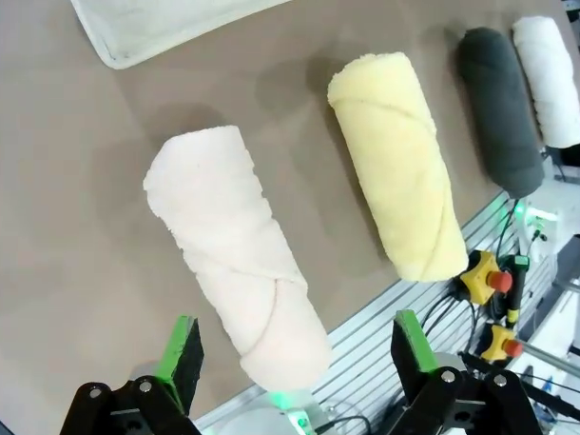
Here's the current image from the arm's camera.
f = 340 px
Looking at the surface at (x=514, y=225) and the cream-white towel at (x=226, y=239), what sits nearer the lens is the cream-white towel at (x=226, y=239).
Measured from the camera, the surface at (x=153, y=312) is 27 centimeters away.
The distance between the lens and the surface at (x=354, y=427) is 57 centimeters.
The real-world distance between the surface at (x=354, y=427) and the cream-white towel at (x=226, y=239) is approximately 55 centimeters.
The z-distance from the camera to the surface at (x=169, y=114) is 26 centimeters.
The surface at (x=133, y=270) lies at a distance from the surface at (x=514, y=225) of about 76 centimeters.
